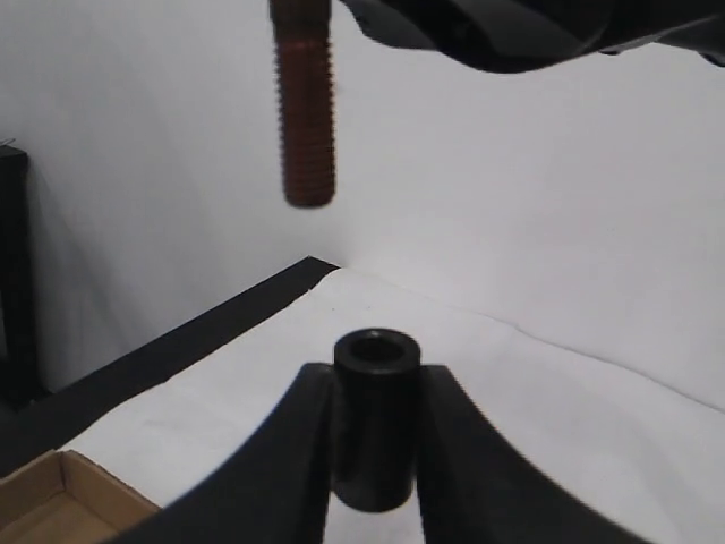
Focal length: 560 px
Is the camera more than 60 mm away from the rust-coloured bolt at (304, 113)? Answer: Yes
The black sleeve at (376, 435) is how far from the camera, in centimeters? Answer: 10.5 cm
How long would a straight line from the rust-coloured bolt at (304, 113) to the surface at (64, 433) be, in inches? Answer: 22.0 in
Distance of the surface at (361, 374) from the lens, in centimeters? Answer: 10.1 cm
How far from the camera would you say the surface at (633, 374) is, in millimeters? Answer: 737 mm
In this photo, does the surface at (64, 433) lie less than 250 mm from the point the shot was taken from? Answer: No
